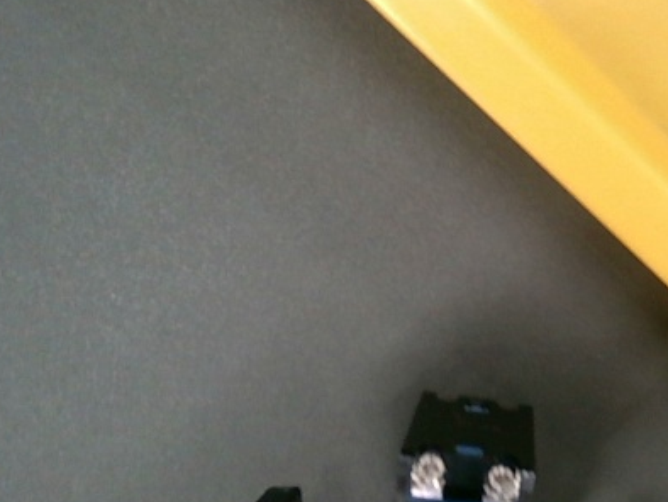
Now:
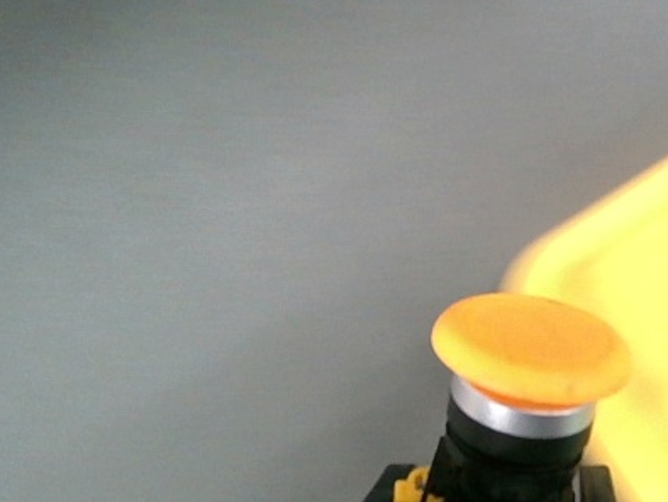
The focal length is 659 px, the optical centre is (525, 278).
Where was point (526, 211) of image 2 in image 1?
out of view
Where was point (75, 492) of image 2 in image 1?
out of view
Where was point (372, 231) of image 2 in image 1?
out of view
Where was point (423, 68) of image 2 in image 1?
out of view
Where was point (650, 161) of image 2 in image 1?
out of view
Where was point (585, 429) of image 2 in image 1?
moved
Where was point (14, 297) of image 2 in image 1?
out of view
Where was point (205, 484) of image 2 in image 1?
out of view
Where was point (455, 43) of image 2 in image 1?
out of view
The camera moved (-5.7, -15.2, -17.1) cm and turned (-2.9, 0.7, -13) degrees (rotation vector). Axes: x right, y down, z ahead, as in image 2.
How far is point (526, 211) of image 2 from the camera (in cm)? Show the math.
Match in image 1: out of view, so can't triangulate
Depth: about 28.6 cm
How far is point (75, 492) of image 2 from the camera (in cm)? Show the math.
Match in image 1: out of view, so can't triangulate
Depth: about 32.9 cm
